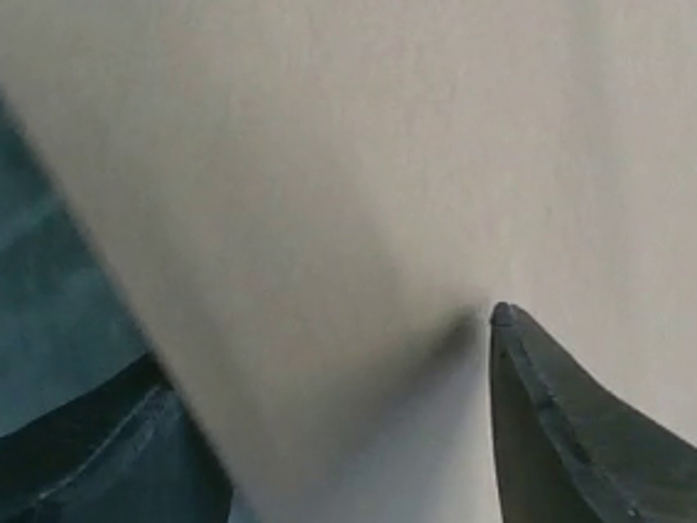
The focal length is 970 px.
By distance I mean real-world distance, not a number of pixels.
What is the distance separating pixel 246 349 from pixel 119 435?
0.04 metres

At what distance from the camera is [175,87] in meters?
0.12

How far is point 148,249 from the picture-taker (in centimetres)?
11.8

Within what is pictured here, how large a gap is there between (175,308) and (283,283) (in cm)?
1.8

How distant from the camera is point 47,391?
0.20m

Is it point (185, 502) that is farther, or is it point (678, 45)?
point (678, 45)

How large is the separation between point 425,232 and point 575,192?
45 mm

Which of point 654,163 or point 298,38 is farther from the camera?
point 654,163

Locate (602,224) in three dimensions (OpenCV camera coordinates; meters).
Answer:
(0.052, -0.008, 0.195)

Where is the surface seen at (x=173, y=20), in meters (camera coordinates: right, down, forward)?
(-0.021, -0.029, 0.114)

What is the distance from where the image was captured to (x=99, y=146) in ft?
0.36

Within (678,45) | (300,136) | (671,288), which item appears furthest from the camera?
(671,288)

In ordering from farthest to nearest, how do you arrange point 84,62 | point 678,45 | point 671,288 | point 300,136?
point 671,288
point 678,45
point 300,136
point 84,62

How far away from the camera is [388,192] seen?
14.5 centimetres

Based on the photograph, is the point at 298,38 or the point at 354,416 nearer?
the point at 298,38

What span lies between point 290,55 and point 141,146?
2.5cm

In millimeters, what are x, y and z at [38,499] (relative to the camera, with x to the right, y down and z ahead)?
(-24, 18, 77)

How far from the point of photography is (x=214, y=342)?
125mm

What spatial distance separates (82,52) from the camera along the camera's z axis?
0.352ft

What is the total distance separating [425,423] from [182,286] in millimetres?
59

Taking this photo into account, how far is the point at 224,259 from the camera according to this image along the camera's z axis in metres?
0.13

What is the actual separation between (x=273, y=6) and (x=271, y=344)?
1.79 inches

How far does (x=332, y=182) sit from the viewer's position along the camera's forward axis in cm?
13.7
